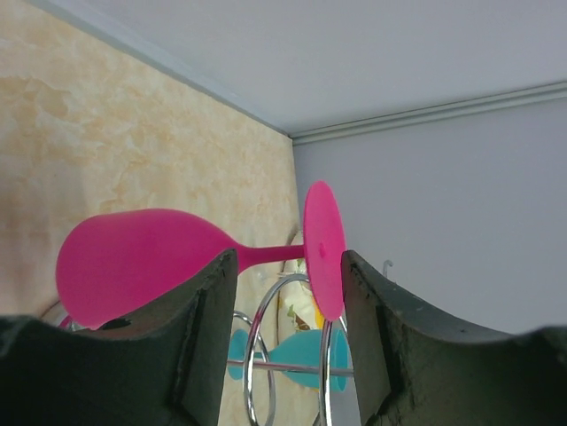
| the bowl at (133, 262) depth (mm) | 195 |
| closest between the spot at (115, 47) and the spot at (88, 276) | spot at (88, 276) |
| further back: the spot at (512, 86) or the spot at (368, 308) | spot at (512, 86) |
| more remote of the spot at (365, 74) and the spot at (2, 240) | spot at (365, 74) |
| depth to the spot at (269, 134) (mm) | 752 |
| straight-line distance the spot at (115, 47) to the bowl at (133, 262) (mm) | 289 |
